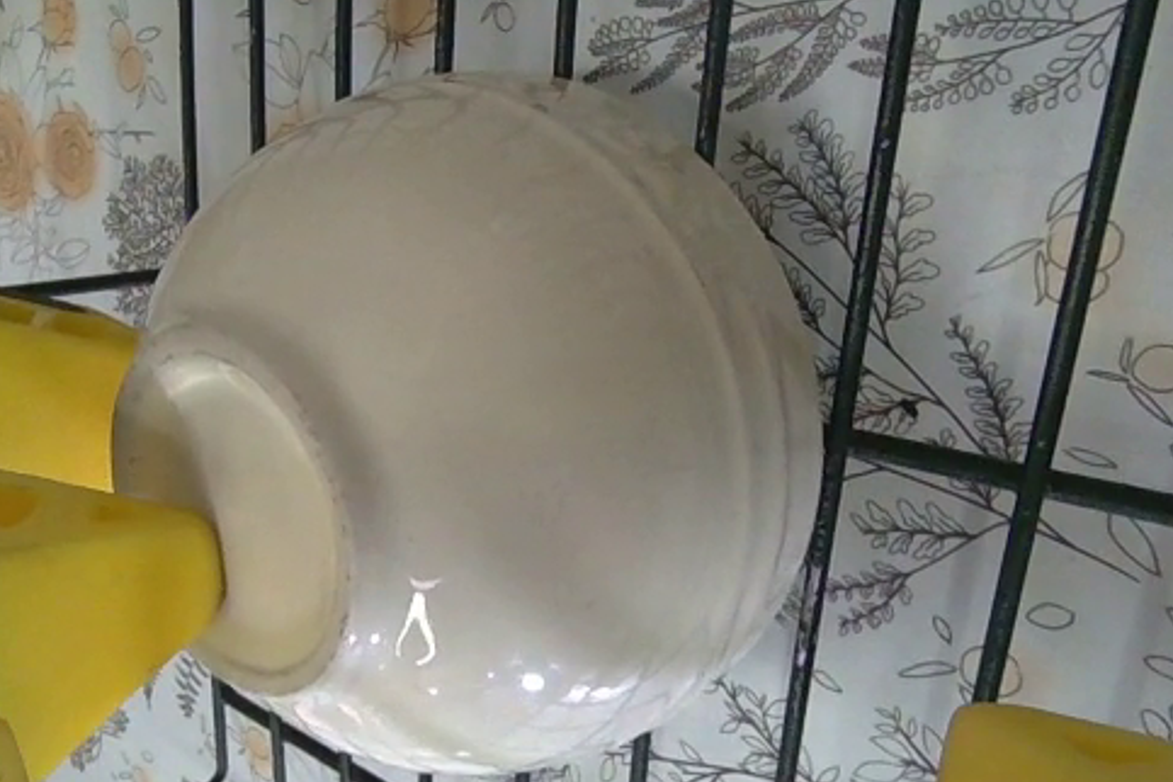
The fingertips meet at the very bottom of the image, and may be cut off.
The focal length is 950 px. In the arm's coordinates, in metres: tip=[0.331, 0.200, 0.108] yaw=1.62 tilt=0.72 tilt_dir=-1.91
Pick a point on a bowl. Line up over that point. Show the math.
Bowl: at (472, 372)
Going straight down, the gripper lands at: (601, 670)
Gap right in the image ≈ -0.014 m
Gap up in the image ≈ 0.035 m
Image right, in the arm's axes = (cos(yaw), sin(yaw)) = (cos(1.62), sin(1.62)) = (-0.049, 0.999)
Image up, in the arm's axes = (-sin(yaw), cos(yaw)) = (-0.999, -0.049)
Move = gap right * image right + gap up * image up = -0.014 * (-0.049, 0.999) + 0.035 * (-0.999, -0.049) = (-0.034, -0.016) m
New position = tip + move = (0.331, 0.200) + (-0.034, -0.016) = (0.297, 0.184) m
Length of the move = sqrt((-0.034)^2 + (-0.016)^2) = 0.038 m
Lined up to begin with (within 0.02 m)? 0.038 >= 0.02, so no
